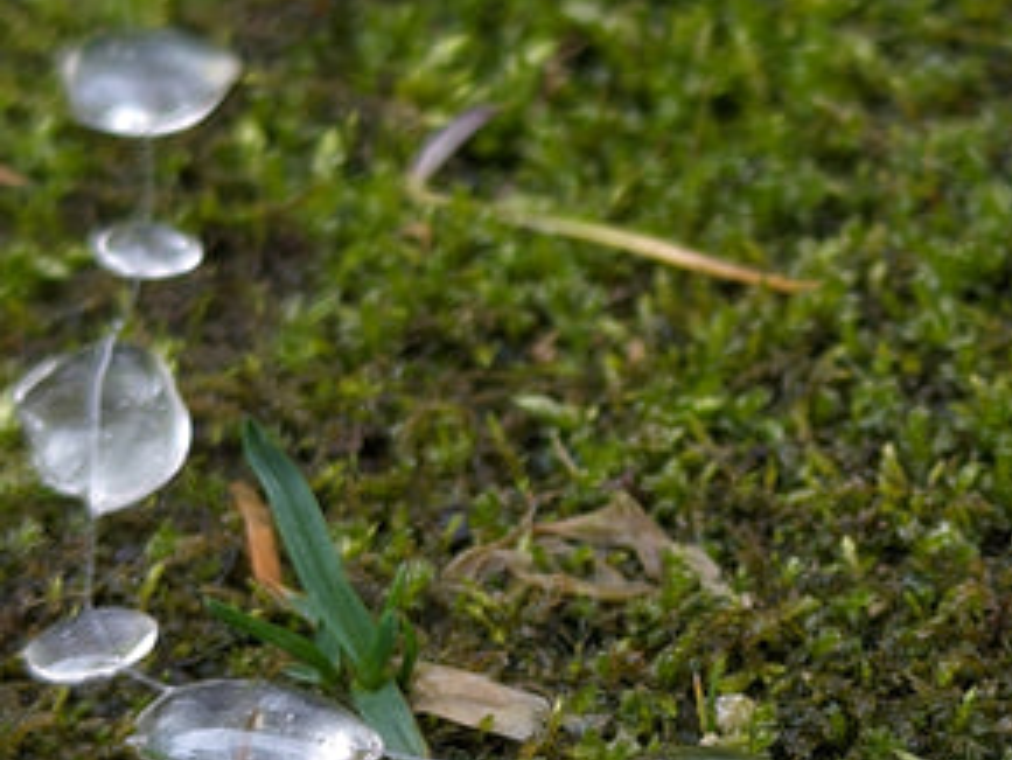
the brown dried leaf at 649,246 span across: 0.1 inches
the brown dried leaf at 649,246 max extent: 1.2 inches
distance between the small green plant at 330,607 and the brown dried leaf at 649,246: 2.2 inches
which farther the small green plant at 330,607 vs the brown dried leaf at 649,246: The brown dried leaf
